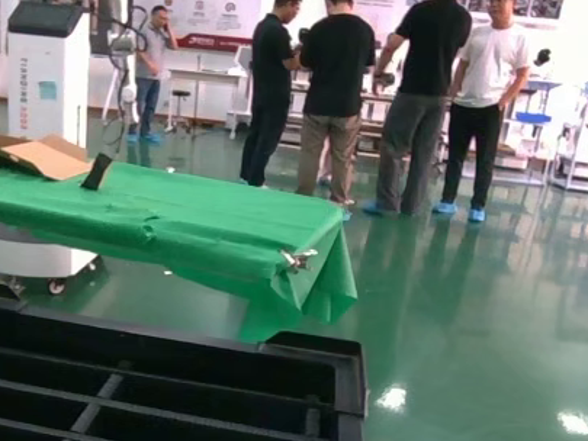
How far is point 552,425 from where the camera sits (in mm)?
2024

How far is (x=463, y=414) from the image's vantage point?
200.5cm

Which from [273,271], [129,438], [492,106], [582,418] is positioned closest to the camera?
[129,438]

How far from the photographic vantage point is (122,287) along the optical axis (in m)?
2.504

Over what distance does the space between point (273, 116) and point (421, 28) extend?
1.183 m

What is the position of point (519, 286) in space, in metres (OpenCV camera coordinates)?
(1.257, 0.377, 3.333)

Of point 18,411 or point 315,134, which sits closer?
point 18,411

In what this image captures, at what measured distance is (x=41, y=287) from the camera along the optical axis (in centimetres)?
235.1

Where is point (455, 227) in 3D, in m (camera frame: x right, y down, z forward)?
(1.172, 0.053, 4.337)

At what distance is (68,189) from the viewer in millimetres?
1083

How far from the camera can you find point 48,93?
87.24 inches

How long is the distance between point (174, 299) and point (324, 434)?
2145 millimetres

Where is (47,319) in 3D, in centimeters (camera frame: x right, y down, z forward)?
(-21.0, 8.5, 46.1)

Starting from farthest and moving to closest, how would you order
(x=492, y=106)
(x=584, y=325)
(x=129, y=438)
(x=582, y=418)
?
1. (x=492, y=106)
2. (x=584, y=325)
3. (x=582, y=418)
4. (x=129, y=438)

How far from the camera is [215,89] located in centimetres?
682.3

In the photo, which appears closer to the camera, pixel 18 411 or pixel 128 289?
pixel 18 411

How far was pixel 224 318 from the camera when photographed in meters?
2.385

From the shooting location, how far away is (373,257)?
3474 millimetres

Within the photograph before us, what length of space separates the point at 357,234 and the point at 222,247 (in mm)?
3113

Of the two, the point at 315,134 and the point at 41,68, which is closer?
the point at 41,68

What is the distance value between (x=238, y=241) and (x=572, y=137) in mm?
5883

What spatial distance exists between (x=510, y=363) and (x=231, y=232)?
6.328 feet

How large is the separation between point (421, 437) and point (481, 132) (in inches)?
113.00
